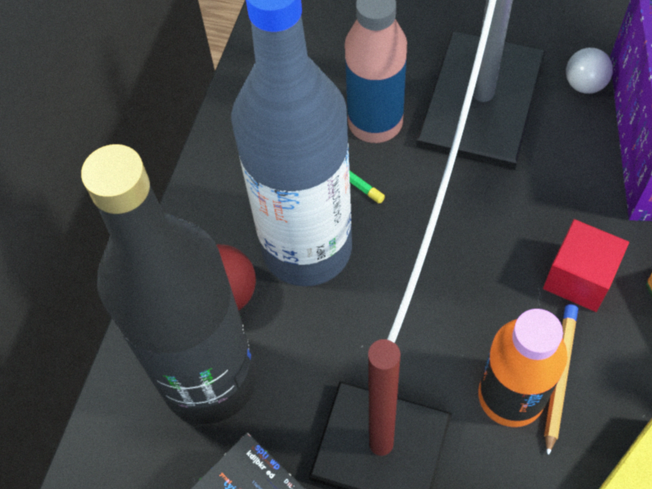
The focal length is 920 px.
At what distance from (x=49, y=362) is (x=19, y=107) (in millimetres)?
304

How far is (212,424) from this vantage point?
70.0 cm

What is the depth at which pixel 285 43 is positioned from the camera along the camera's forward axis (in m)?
0.522

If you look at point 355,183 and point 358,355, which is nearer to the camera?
point 358,355

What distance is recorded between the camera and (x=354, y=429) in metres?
0.678

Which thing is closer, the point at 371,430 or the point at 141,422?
the point at 371,430

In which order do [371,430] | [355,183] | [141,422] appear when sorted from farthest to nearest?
1. [355,183]
2. [141,422]
3. [371,430]

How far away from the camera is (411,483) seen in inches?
25.90

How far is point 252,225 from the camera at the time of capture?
2.558 ft

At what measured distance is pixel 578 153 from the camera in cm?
79.9

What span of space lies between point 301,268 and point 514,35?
32.3cm

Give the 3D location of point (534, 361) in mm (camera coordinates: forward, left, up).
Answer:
(596, -135, -76)

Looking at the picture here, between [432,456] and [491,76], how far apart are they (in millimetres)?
323

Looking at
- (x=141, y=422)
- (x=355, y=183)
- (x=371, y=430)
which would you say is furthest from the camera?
(x=355, y=183)

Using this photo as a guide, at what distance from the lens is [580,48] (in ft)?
2.795

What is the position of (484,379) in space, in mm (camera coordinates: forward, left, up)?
(664, -115, -97)

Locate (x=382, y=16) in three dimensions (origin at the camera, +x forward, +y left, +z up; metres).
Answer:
(0.686, -0.042, 0.170)

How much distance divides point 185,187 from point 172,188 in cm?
1.2

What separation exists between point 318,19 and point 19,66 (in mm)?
280

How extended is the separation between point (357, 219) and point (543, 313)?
0.227 meters

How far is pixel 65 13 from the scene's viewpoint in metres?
0.847

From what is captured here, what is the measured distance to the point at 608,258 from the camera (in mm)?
701

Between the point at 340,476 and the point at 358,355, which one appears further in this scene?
the point at 358,355
